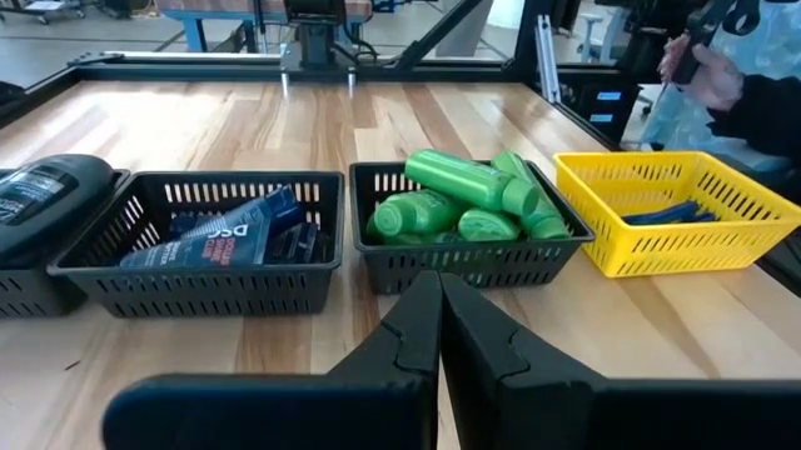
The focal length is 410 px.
**How wide should I open the fingers to get around the green bottle @ (463, 179)? Give it in meters. Return JSON.**
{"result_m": 0.028}

**Depth to the green bottle @ (463, 179), please. Give it in meters. Return JSON.**
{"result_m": 0.280}

**Longest side of the green bottle @ (463, 179) — how long? Give it in meters. Return JSON.**
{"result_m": 0.100}

